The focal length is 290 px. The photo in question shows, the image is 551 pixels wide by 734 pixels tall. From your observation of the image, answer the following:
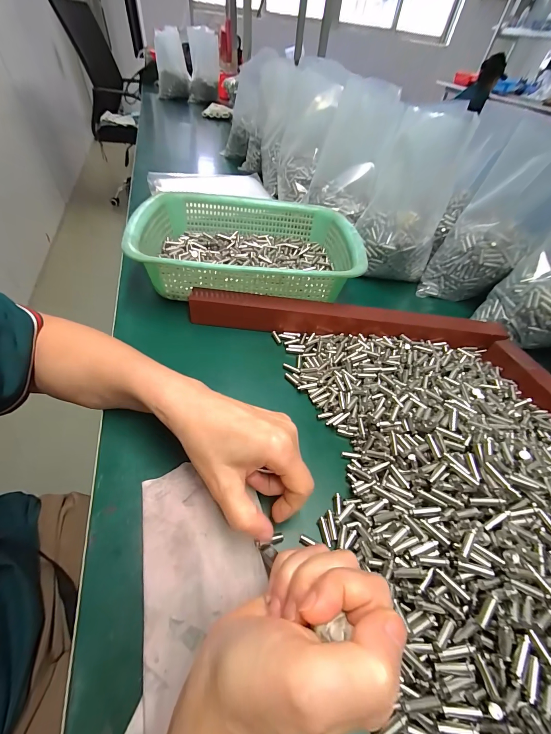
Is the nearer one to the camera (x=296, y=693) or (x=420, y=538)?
(x=296, y=693)

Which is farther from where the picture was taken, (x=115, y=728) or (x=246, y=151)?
(x=246, y=151)

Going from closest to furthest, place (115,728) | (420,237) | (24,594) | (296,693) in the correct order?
1. (296,693)
2. (115,728)
3. (24,594)
4. (420,237)

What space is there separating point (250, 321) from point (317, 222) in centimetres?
24.6

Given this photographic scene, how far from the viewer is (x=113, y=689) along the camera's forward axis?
0.159m

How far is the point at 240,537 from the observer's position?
0.213 meters

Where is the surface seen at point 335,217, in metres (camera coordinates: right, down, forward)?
(0.096, -0.240, 0.462)

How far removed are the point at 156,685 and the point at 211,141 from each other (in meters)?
1.587

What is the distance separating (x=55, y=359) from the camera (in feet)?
0.802

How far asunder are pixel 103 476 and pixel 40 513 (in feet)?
0.729

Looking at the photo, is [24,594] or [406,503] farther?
[24,594]

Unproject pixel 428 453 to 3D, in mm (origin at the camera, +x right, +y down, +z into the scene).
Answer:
(126, 72, 237)

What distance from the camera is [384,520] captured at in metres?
0.220

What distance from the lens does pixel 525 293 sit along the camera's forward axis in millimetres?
364

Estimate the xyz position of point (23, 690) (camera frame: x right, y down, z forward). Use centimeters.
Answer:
(-22.3, 28.6, 25.4)

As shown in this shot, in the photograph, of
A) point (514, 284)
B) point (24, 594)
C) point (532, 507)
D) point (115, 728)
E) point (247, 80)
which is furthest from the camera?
point (247, 80)

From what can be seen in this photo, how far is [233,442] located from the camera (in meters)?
0.189

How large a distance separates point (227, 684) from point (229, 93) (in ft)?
5.724

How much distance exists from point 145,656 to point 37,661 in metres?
0.219

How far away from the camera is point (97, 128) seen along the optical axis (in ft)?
6.161

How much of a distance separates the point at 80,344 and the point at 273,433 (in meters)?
0.192

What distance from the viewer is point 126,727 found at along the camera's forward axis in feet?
0.494

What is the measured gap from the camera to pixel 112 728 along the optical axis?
0.493ft
